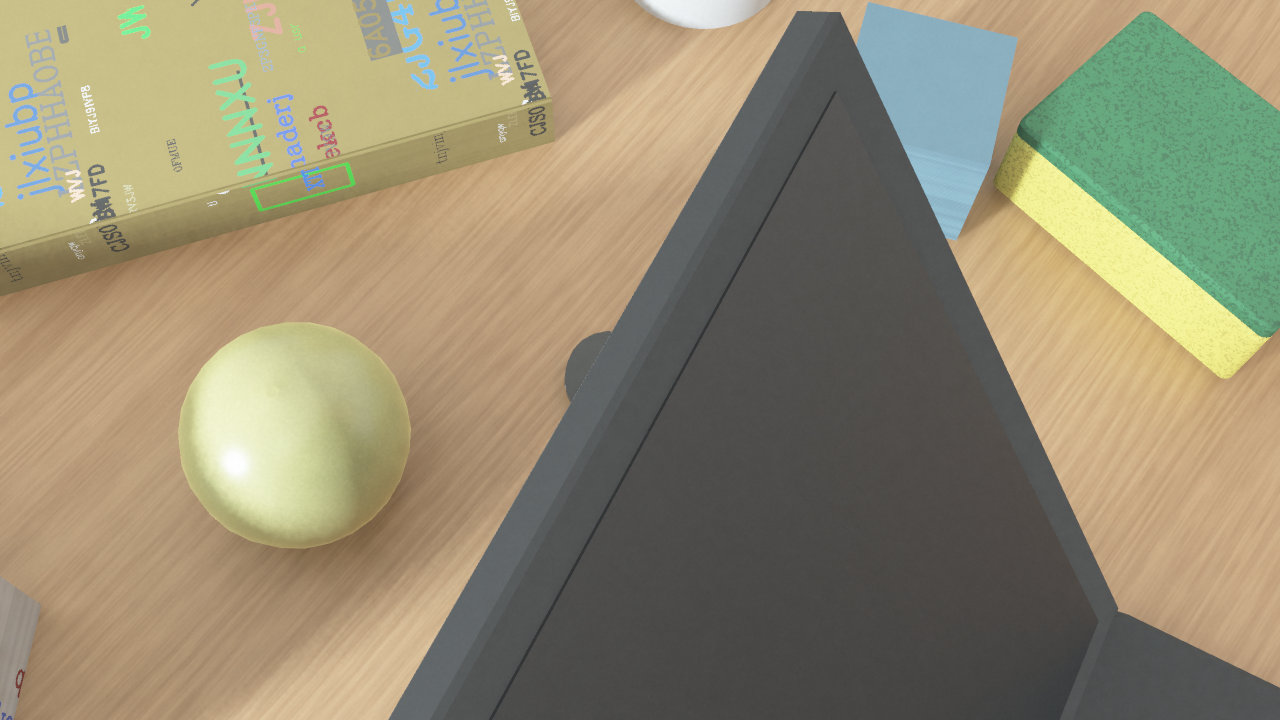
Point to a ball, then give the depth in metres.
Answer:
(294, 435), 0.347 metres

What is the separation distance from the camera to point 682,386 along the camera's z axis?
213 mm

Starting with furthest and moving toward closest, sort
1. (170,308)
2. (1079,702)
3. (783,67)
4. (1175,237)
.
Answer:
1. (170,308)
2. (1175,237)
3. (1079,702)
4. (783,67)

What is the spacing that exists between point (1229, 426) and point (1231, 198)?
0.063 meters

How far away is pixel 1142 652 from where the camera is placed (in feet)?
1.222

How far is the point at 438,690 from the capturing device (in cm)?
18.8

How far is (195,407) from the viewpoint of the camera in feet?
1.166

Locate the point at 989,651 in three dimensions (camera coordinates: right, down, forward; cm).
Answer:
(7.4, 6.2, 31.7)

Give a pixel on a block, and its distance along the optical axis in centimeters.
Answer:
[940, 99], 40.1 centimeters

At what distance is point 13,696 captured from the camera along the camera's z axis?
0.371 meters

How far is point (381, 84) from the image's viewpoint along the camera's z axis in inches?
16.66

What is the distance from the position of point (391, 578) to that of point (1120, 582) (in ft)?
0.628

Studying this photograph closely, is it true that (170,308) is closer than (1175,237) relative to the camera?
No

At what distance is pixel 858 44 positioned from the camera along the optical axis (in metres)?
0.407

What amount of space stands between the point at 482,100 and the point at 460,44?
2.0cm

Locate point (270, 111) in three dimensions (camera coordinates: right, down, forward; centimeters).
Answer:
(-10.4, -7.0, 41.9)

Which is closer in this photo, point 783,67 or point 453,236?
point 783,67

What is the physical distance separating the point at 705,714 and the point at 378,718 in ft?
0.541

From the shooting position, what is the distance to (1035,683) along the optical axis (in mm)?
341
